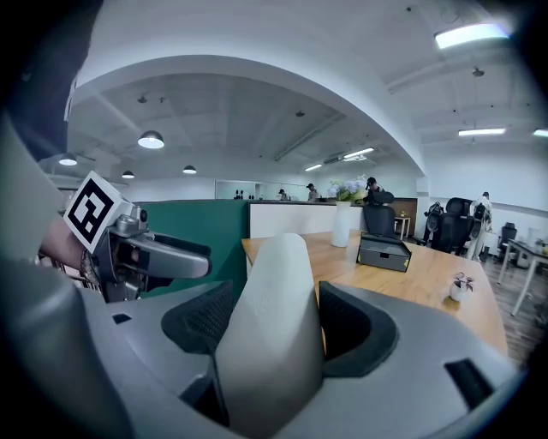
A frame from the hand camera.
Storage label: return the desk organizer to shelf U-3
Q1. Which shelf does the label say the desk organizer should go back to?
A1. The desk organizer should go back to shelf U-3.

Q2. How much farther into the scene does the green partition at <192, 227> lie than the surface at <269, 244>?
A2. ~0.52 meters

Q3. Give me the depth of the surface at <306, 161>.
A3. ~6.23 meters

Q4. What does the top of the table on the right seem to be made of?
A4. The tabletop seems to be made of wood, or something with a wood finish.

Q5. what depth is the surface at <194, 116> at
A5. ~2.85 meters

Q6. Depth-wise, which is further back, the black box at <383, 251> or the white vase at <342, 225>?
A6. the white vase

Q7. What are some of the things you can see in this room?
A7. Table, flower vase, black box, small plant, office chairs, partition, ceiling lights

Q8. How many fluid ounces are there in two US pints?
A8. 32 fluid ounces

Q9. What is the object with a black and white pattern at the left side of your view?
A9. A square fiducial marker

